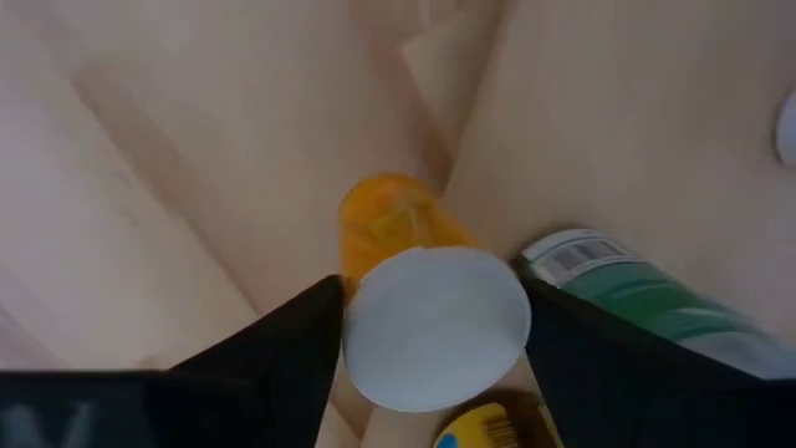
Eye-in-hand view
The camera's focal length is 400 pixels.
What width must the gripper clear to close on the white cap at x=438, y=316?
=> approx. 4.4cm
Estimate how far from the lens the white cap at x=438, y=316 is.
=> approx. 9.0cm
